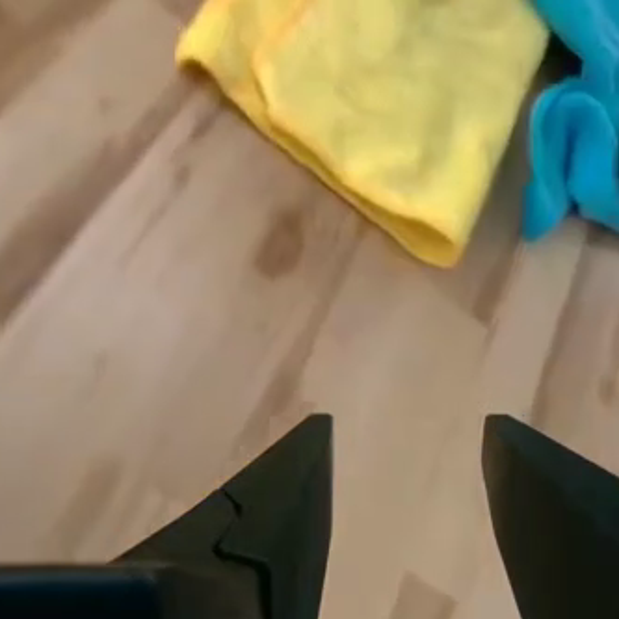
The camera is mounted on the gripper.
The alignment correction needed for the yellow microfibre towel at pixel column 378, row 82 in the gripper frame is 0.1 inches left and 2.9 inches up.
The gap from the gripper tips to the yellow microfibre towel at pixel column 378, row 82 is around 9.1 inches.
